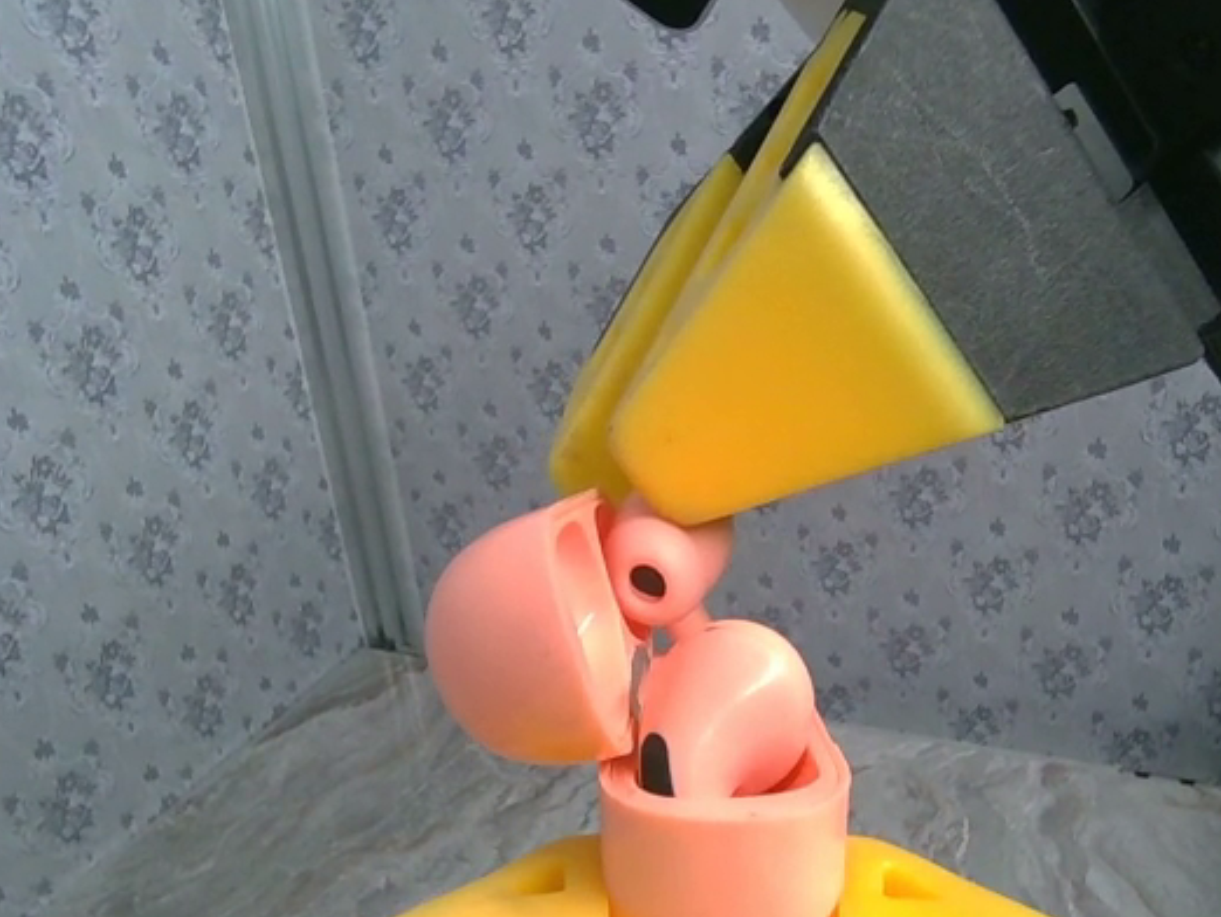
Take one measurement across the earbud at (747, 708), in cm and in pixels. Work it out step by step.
Real size ≈ 1.5 cm
Endpoints: (644, 708), (812, 708)
Size in pixels = 812 - 644 = 168 px
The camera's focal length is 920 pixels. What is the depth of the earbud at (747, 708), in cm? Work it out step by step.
Distance = focal length · real size / size in pixels = 920 · 1.5 / 168 = 8.2 cm
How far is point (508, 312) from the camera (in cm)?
71.1
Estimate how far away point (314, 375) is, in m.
0.753
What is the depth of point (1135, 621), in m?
0.658
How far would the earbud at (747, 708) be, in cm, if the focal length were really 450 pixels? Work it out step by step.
Distance = focal length · real size / size in pixels = 450 · 1.5 / 168 = 4.0 cm
